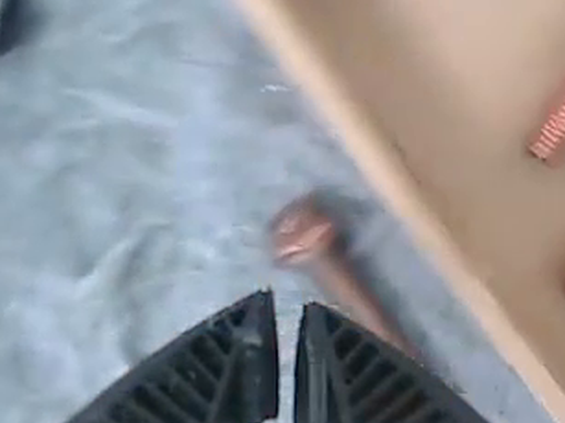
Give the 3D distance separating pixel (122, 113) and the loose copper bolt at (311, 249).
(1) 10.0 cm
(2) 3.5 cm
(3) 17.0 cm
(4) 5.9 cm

4

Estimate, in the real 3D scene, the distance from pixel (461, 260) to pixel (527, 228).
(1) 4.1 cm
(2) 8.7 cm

1

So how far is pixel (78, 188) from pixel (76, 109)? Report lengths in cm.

2.0 cm

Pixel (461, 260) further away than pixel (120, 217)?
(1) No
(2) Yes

1

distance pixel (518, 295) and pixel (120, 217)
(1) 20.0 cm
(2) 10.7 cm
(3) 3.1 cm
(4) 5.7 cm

2

